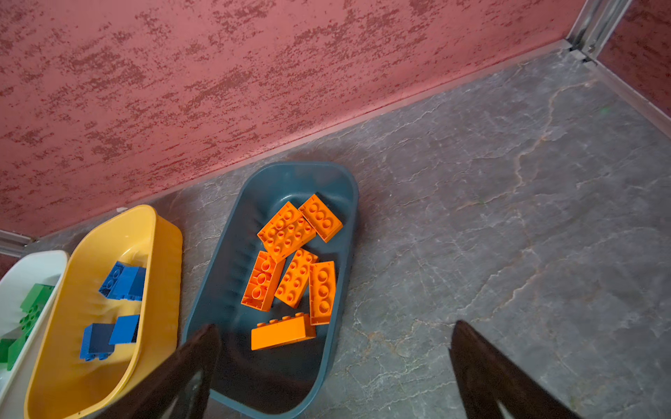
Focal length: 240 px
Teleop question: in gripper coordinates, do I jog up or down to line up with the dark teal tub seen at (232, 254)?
Down
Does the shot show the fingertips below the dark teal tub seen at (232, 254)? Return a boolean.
True
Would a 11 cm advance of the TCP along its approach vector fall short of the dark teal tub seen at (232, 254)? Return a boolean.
True
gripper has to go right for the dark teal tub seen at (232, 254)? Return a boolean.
False
